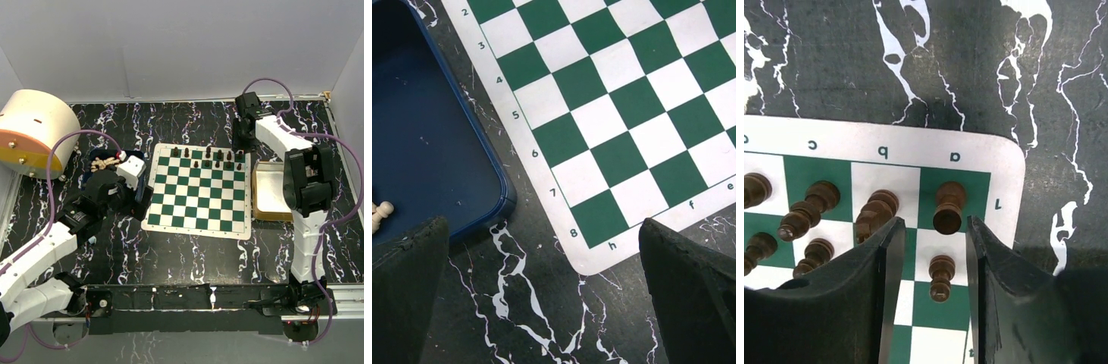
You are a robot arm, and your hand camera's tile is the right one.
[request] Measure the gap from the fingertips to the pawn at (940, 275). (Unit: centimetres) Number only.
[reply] 4.9
